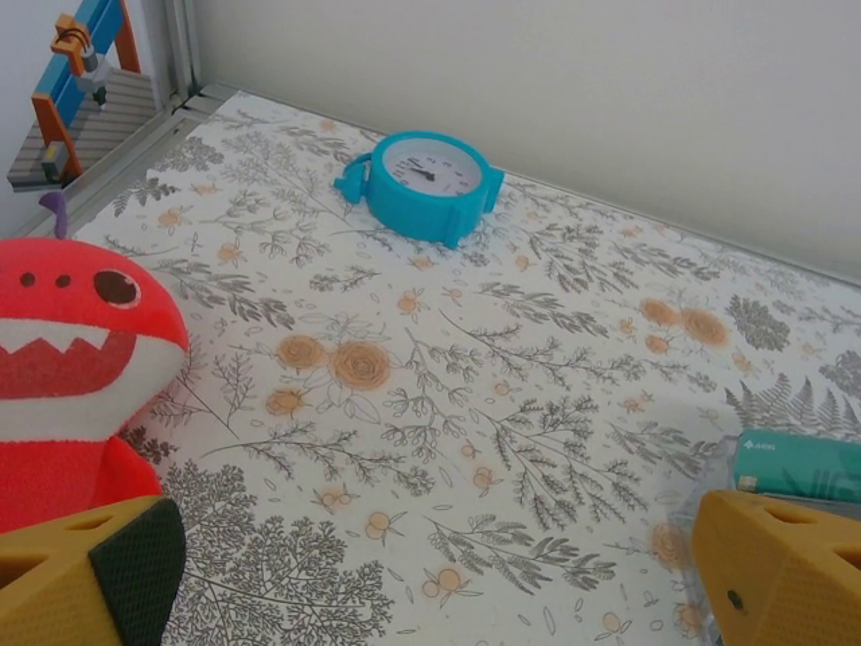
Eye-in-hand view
Question: Would `dist(the blue alarm clock) > dist(the red plush)` evaluate to true, with dist measured from the camera? Return JSON.
Answer: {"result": "yes"}

Question: Switching sharp focus from the red plush to the blue alarm clock, should the focus distance move nearer or farther? Return JSON.
Answer: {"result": "farther"}

Question: Should a gripper that must stay clear of the red plush avoid moving left from the blue alarm clock, as seen by the camera? Return JSON.
Answer: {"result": "yes"}

Question: If the photo were cut along a vertical line running between the blue alarm clock and the red plush, which piece would hold the red plush, the left or right one? Return JSON.
Answer: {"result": "left"}

